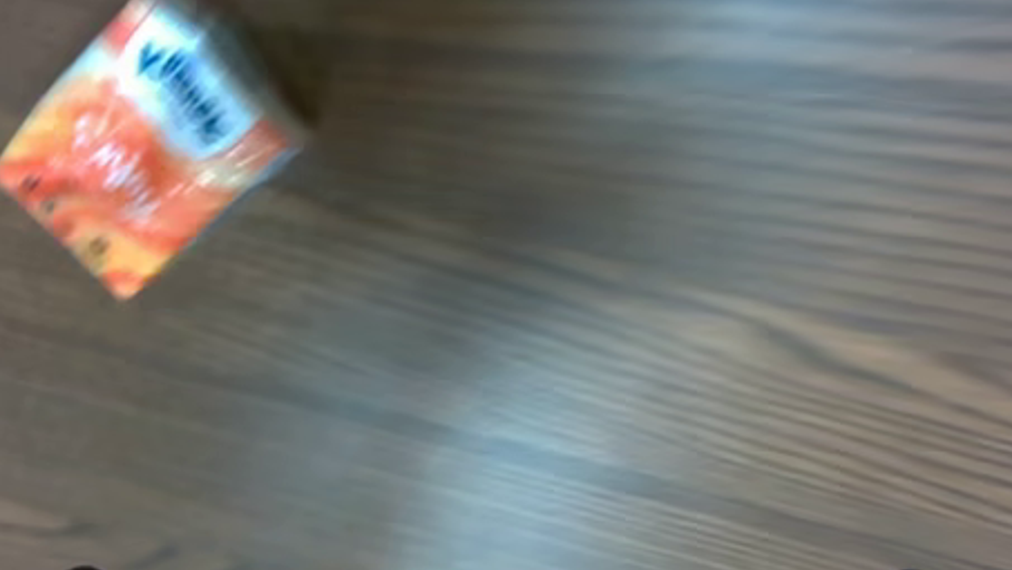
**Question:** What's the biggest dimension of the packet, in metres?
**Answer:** 0.076

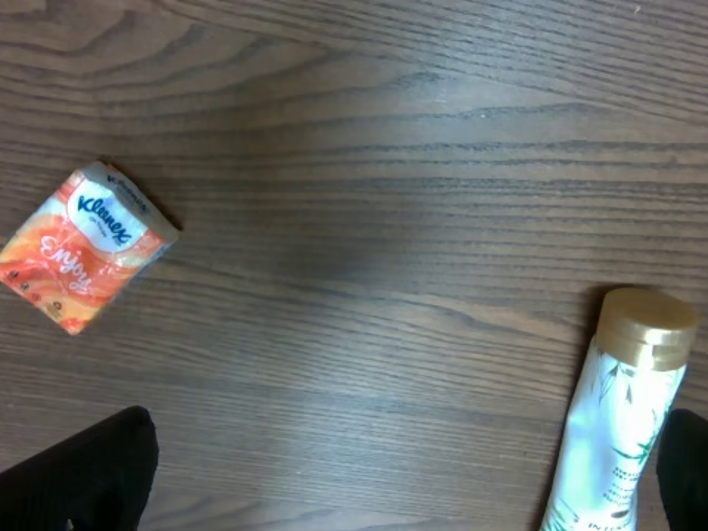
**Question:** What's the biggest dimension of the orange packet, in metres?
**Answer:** 0.078

